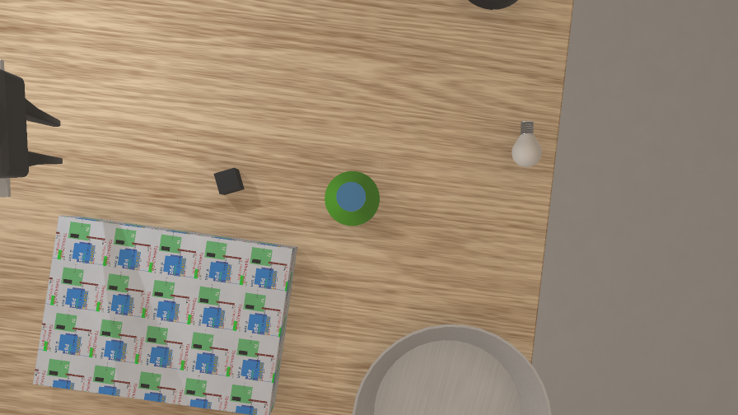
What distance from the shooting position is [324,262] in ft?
2.513

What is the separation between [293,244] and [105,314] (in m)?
0.237

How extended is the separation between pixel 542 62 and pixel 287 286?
1.415 feet

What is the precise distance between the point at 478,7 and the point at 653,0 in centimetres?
102.8

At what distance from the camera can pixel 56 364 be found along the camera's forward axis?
2.338 feet

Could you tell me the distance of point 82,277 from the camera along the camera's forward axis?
71.5 cm

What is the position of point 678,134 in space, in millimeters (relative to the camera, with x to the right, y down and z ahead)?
(801, -189, 1552)

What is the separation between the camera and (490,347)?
2.449 feet

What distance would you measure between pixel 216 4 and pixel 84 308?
412 millimetres

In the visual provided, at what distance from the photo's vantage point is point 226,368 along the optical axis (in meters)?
0.713

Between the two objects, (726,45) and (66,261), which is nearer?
(66,261)

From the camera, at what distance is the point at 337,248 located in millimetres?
766

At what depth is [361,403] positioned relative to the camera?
0.726 m

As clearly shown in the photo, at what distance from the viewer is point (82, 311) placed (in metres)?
0.714

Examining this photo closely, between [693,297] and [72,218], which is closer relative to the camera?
[72,218]

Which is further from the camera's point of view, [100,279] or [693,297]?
[693,297]

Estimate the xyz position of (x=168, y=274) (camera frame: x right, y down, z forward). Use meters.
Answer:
(-0.240, 0.080, 0.716)

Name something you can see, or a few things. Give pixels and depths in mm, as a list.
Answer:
- bottle [352, 198]: 609 mm
- cube [229, 181]: 742 mm
- box [165, 315]: 714 mm
- bulb [526, 146]: 735 mm
